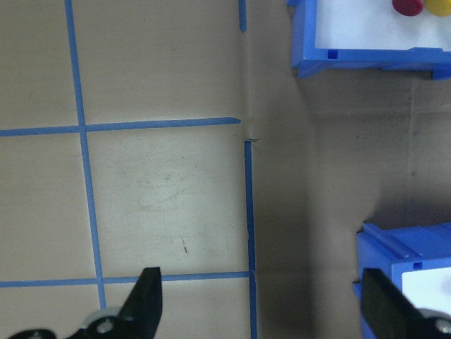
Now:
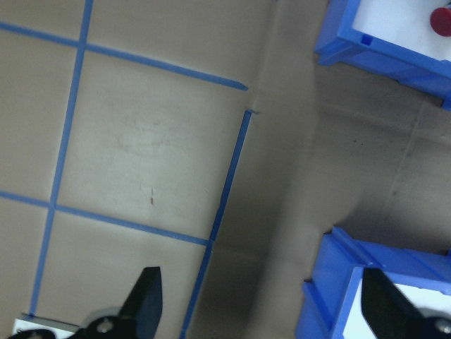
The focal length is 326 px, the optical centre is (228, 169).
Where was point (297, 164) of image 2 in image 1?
[309, 175]
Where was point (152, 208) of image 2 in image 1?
[188, 256]
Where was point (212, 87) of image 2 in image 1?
[208, 130]
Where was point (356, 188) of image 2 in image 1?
[374, 181]
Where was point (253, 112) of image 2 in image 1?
[252, 140]
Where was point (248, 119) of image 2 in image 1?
[249, 148]
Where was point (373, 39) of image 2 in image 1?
[338, 52]
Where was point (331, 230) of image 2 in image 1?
[362, 227]
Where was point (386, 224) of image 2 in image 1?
[415, 206]
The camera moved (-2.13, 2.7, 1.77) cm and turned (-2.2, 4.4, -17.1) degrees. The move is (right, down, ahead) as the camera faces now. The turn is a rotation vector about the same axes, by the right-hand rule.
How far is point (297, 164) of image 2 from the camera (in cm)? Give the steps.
Match in image 1: (309, 175)
Lens distortion: small
Corrected for the turn = (309, 175) rotated by (2.2, -4.4, 17.1) degrees = (280, 182)
Shift in y = 182 - 164 = 18 px
Pixels from centre = 182 - 169 = 13 px
Depth = (focal length * move down - pixels from centre * move ahead) / shift = (326 * 2.7 - 13 * 1.77) / 18 = (880.2 - 23.01) / 18 = 857.19 / 18 = 47.6 cm
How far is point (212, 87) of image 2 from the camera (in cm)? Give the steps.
Match in image 1: (208, 130)
Lens distortion: small
Corrected for the turn = (208, 130) rotated by (2.2, -4.4, 17.1) degrees = (197, 109)
Shift in y = 109 - 87 = 22 px
Pixels from centre = 109 - 169 = -60 px
Depth = (focal length * move down - pixels from centre * move ahead) / shift = (326 * 2.7 - (-60) * 1.77) / 22 = (880.2 - (-106.2)) / 22 = 986.4 / 22 = 44.8 cm
